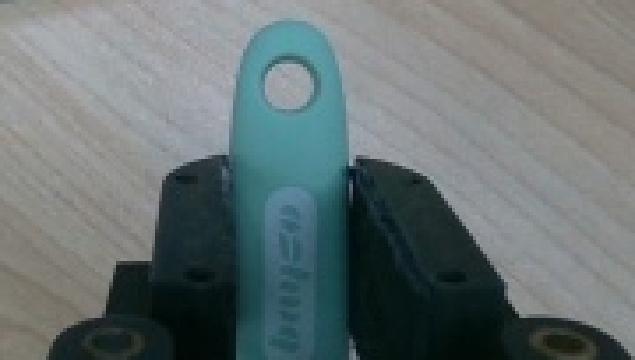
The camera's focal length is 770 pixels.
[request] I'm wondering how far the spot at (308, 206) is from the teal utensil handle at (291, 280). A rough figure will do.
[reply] 10 mm
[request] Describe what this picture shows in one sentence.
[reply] A black two-fingered gripper holds a teal handle with a round hole near its end, above a light wood-grain surface.
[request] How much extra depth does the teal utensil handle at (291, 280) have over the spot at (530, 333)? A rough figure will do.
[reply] 25 mm
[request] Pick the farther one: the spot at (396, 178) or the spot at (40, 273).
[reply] the spot at (40, 273)
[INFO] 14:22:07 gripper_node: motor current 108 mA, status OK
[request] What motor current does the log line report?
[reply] 108 mA
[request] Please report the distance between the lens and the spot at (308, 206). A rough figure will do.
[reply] 99 mm
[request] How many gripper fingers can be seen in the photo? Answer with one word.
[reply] Two
